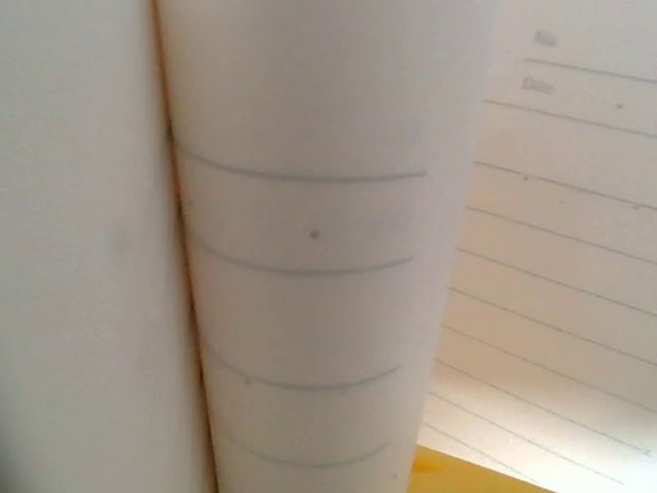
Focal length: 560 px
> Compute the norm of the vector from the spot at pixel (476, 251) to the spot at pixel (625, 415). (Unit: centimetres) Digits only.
4.0
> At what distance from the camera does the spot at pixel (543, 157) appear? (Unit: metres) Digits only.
0.090
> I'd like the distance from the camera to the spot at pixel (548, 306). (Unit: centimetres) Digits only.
10.0
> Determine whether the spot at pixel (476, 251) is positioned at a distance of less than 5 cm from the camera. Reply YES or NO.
NO
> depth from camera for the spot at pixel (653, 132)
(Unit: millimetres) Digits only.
83
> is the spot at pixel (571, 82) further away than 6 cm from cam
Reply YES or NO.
YES
